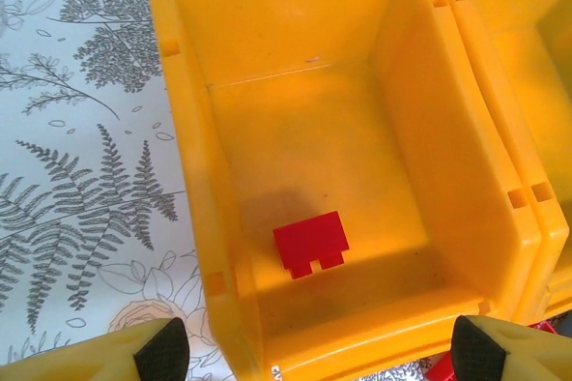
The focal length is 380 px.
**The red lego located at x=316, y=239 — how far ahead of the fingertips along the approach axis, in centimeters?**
About 9.0 centimeters along the axis.

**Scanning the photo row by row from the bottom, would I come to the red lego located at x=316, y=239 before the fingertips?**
No.

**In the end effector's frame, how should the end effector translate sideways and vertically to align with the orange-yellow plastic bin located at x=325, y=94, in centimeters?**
Go 0.5 centimeters to the right and 2.9 centimeters up.

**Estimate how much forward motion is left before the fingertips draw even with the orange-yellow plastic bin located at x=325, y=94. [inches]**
6.3 inches more.

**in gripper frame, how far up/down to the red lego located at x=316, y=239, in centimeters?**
For the arm to point straight at the red lego located at x=316, y=239, its up/down shift in the end effector's frame is 2.9 centimeters down.

